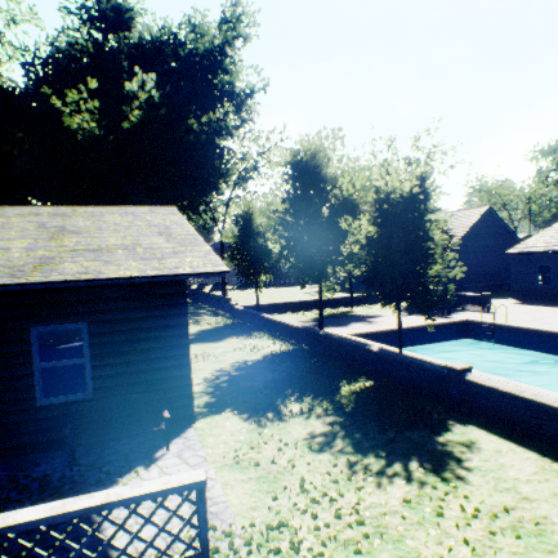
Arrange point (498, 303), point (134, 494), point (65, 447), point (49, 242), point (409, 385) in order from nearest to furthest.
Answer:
point (134, 494) < point (65, 447) < point (49, 242) < point (409, 385) < point (498, 303)

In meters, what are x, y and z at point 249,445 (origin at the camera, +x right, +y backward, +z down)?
(-0.59, -8.05, 3.30)

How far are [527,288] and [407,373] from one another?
2341 centimetres

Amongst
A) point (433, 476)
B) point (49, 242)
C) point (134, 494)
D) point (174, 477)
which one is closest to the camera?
point (134, 494)

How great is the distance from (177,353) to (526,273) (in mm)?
28702

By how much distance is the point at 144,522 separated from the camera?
4.74 meters

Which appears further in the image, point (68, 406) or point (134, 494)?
point (68, 406)

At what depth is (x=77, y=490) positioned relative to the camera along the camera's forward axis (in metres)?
6.63

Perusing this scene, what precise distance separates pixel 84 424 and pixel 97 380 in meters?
0.94

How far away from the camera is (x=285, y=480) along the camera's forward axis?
6.73 meters

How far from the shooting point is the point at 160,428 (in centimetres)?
794

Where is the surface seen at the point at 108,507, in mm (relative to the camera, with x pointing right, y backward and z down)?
(-1864, -4419, 2504)

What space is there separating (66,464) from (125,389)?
1.75 metres

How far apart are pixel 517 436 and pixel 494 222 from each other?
3607 centimetres

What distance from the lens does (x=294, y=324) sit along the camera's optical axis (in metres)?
18.5

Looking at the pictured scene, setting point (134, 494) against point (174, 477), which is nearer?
point (134, 494)

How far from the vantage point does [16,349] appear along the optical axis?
26.4 feet

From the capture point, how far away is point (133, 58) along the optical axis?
4578 centimetres

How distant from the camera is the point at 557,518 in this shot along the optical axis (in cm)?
542

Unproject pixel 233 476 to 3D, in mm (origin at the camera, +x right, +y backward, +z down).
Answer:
(-775, -6932, 3381)

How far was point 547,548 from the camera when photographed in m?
4.89

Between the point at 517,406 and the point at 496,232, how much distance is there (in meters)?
35.8

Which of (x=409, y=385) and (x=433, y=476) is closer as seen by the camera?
(x=433, y=476)
